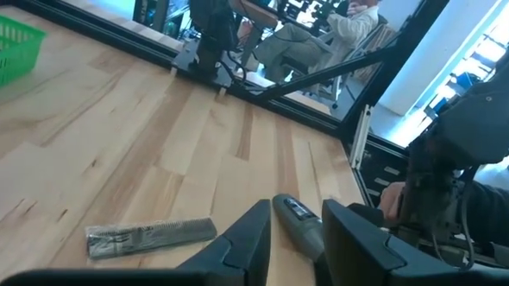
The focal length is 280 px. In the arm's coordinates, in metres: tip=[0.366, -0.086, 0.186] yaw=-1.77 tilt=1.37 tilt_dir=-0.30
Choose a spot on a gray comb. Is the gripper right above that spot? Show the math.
Gray comb: at (115, 241)
Going straight down, the gripper lands: below the picture
Error right in the picture: about -0.095 m
Error up in the picture: about 0.100 m
Picture right, in the arm's axes = (cos(yaw), sin(yaw)) = (cos(-1.77), sin(-1.77)) = (-0.198, -0.980)
Picture up, in the arm's axes = (-sin(yaw), cos(yaw)) = (0.980, -0.198)
Move = error right * picture right + error up * picture up = -0.095 * (-0.198, -0.980) + 0.100 * (0.980, -0.198) = (0.117, 0.073) m
Goal = tip + move = (0.366, -0.086) + (0.117, 0.073) = (0.483, -0.013) m
Distance to move = sqrt(0.117^2 + 0.073^2) = 0.138 m
Lined up (within 0.02 m)? 0.138 >= 0.02, so no
